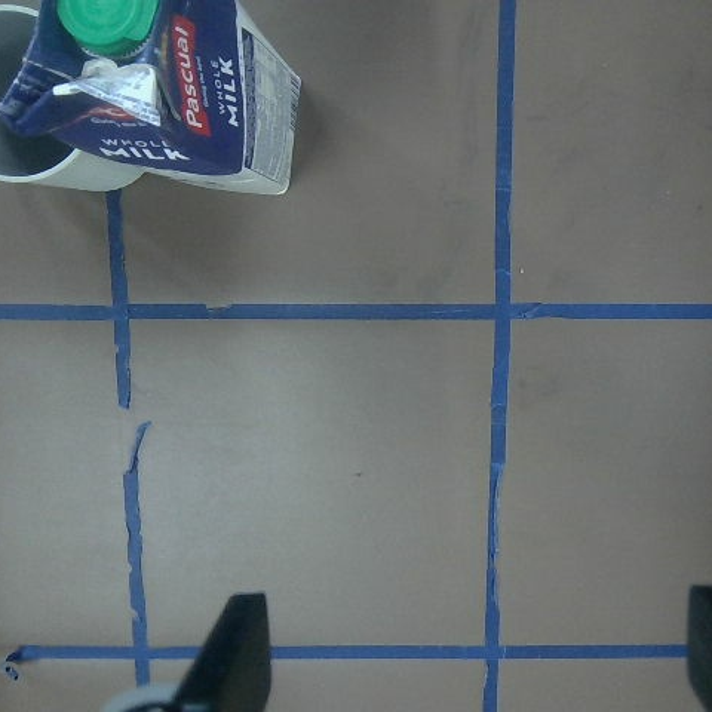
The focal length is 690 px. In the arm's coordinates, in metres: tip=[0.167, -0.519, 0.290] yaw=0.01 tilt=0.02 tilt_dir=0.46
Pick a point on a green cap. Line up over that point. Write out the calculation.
Green cap: at (109, 28)
Spot straight below the gripper: (436, 406)
Gap right in the picture ≈ -0.111 m
Gap up in the picture ≈ 0.164 m
Picture right, in the arm's axes = (cos(yaw), sin(yaw)) = (cos(0.01), sin(0.01)) = (1.000, 0.010)
Picture up, in the arm's axes = (-sin(yaw), cos(yaw)) = (-0.010, 1.000)
Move = gap right × picture right + gap up × picture up = -0.111 × (1.000, 0.010) + 0.164 × (-0.010, 1.000) = (-0.113, 0.163) m
Goal = tip + move = (0.167, -0.519) + (-0.113, 0.163) = (0.054, -0.356) m
Length of the move = √((-0.113)² + 0.163²) = 0.198 m
Lined up to begin with (within 0.02 m)? 0.198 ≥ 0.02, so no
